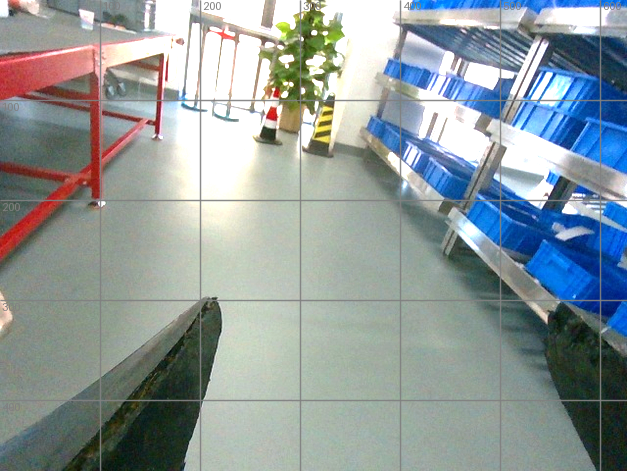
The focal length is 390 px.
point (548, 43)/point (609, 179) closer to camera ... point (609, 179)
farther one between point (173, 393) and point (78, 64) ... point (78, 64)
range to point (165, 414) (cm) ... 8
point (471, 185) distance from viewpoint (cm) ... 250
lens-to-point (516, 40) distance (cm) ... 242
